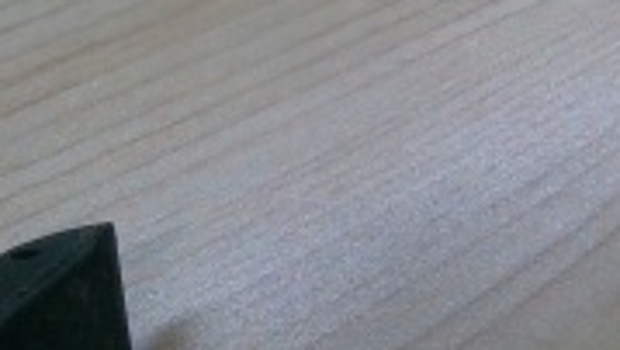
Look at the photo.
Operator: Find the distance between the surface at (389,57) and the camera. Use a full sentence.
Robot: The surface at (389,57) has a depth from the camera of 12.4 centimeters.
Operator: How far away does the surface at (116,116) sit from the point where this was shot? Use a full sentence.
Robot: Looking through the camera, the surface at (116,116) is about 12.4 centimeters away.
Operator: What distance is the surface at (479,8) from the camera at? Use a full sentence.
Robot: The photo places the surface at (479,8) at a depth of 12.7 centimeters.
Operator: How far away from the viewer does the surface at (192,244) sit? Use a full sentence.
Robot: The distance between the lens and the surface at (192,244) is 11.1 centimeters.
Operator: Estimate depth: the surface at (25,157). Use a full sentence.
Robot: Judging by eye, the surface at (25,157) is 12.2 centimeters from the camera.
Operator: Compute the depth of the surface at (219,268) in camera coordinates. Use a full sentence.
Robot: Relative to the camera, the surface at (219,268) sits at a depth of 10.9 centimeters.
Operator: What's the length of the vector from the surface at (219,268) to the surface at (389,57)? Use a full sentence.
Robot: The surface at (219,268) and the surface at (389,57) sit about 4.4 centimeters from each other.
